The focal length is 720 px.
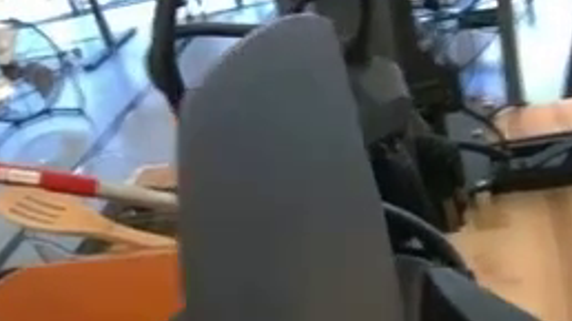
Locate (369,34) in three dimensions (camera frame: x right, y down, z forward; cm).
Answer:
(4.1, -6.3, 36.0)

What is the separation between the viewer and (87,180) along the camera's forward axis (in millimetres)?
712

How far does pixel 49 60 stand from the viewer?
13.067 feet

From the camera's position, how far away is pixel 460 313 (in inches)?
3.45

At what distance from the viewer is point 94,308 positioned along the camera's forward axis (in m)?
0.638

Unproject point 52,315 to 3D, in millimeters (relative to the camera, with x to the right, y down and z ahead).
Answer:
(-213, 141, 647)

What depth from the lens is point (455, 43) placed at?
298.2 cm

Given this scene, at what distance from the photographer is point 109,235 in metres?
0.661

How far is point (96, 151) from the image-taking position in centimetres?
340.3

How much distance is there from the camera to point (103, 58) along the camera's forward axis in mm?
4765

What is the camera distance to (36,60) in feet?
13.045

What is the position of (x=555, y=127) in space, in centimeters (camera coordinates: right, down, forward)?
(28.7, -3.5, 76.9)
